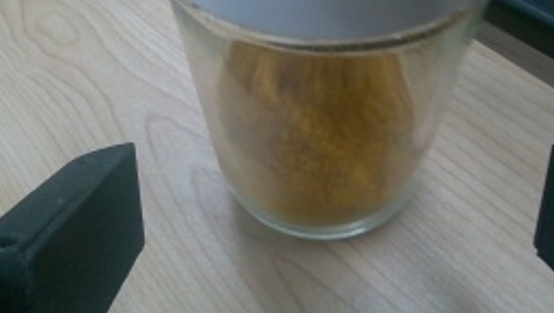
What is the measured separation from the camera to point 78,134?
0.179 metres

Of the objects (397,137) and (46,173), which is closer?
(397,137)

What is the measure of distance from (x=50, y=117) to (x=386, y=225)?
0.435ft

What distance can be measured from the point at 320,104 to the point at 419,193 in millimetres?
72

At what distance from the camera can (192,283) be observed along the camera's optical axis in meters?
0.145

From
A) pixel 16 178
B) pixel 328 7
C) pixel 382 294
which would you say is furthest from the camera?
pixel 16 178

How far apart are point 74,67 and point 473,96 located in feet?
0.533

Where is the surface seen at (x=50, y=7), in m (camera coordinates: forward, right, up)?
(0.222, -0.107, 0.071)

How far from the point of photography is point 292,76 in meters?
0.095

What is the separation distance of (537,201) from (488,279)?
3.4 cm

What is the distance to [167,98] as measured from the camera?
0.186 meters

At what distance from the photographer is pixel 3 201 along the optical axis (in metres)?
0.165

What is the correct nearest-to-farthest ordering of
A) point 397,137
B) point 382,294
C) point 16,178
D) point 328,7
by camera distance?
point 328,7 → point 397,137 → point 382,294 → point 16,178

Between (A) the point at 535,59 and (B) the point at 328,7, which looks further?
(A) the point at 535,59

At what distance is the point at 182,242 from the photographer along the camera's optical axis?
0.152 meters

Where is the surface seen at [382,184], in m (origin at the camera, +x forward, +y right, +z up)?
(0.128, 0.029, -0.008)

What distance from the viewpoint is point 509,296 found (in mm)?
136

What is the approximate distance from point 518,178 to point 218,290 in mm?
105

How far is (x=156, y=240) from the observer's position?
153mm

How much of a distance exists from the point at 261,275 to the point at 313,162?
0.154 ft

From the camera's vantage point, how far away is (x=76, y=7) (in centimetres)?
22.1

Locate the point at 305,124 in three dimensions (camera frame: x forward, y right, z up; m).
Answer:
(0.105, 0.006, 0.007)

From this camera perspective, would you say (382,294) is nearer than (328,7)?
No
